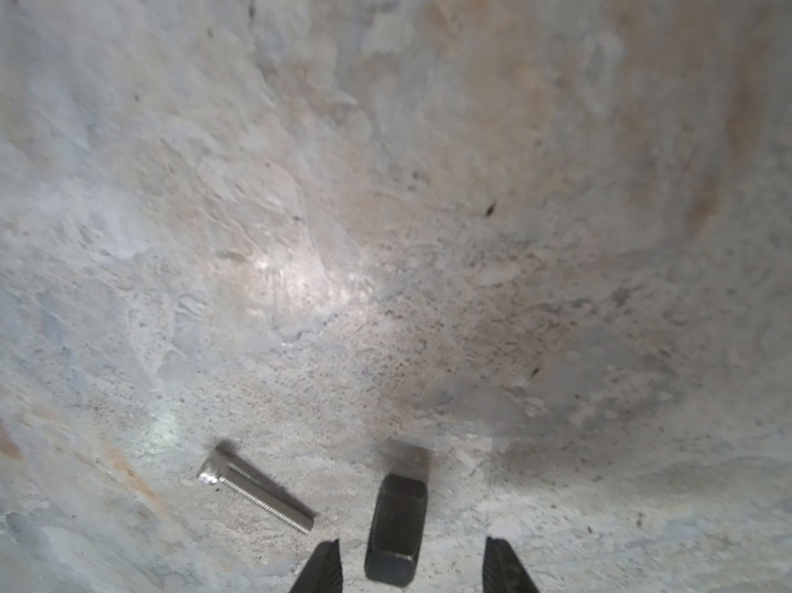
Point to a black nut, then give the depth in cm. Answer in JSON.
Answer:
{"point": [396, 528], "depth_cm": 10}
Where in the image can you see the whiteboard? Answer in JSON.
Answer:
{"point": null}
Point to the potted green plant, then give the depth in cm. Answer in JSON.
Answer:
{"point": null, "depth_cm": null}
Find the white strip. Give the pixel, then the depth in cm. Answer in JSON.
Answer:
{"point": null, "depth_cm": null}
